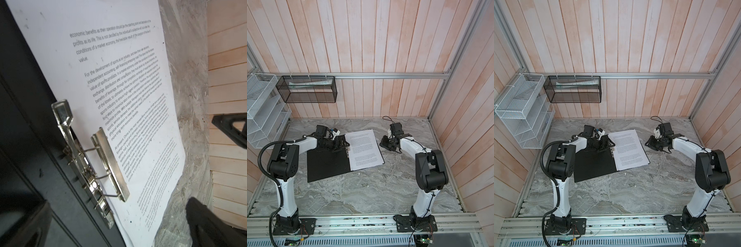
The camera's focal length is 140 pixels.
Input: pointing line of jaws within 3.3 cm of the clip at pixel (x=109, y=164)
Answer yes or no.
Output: yes
